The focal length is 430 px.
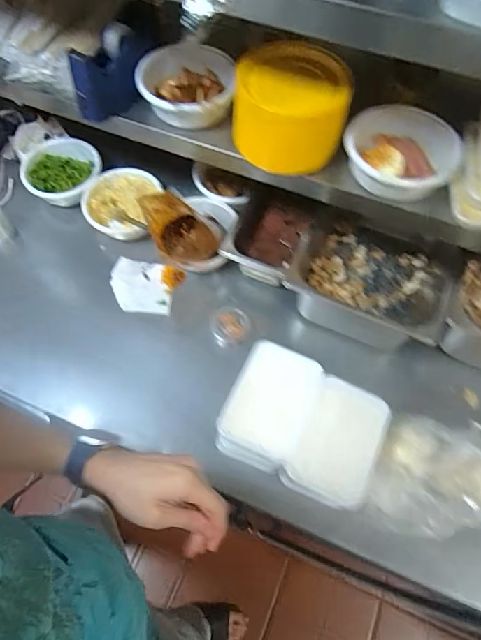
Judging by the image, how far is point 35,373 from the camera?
0.815 m

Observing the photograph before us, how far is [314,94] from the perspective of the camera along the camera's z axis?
64.5cm

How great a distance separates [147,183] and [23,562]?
2.597 feet

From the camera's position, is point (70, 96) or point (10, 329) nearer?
point (70, 96)

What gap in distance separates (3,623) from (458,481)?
58.1cm

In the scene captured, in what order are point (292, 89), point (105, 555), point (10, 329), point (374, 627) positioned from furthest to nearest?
point (374, 627) > point (10, 329) > point (292, 89) > point (105, 555)

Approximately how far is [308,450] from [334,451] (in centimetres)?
3.8

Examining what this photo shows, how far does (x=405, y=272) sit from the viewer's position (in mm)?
901

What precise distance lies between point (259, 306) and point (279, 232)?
158mm

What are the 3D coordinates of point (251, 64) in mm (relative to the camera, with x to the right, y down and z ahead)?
(17, -406, 700)

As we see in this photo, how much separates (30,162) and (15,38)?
0.805 feet

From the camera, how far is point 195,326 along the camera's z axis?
85.1 cm

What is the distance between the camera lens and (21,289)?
939 millimetres

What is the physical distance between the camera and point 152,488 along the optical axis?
0.399 m

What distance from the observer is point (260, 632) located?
1256mm

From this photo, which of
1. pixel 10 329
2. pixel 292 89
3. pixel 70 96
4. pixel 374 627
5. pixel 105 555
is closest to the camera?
pixel 105 555

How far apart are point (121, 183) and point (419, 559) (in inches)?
36.40

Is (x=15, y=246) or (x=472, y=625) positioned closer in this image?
(x=472, y=625)

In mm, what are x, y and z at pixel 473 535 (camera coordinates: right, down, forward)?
(370, 343, 668)

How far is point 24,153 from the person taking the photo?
1004 millimetres

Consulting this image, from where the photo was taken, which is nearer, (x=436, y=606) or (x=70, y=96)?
(x=436, y=606)

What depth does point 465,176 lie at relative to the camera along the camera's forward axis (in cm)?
62.3

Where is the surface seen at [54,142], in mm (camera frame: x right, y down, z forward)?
(-434, -413, 1015)
